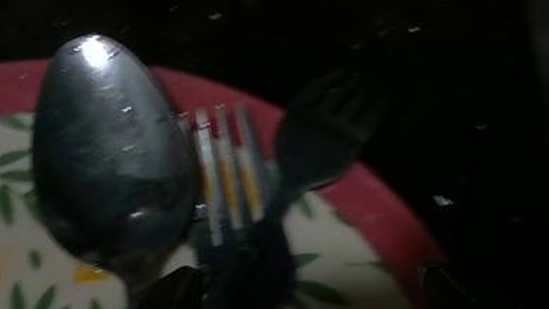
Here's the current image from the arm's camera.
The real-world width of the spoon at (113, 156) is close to 5 cm.
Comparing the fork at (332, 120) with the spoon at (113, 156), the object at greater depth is the fork.
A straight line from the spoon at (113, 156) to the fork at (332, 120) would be 6 cm long.
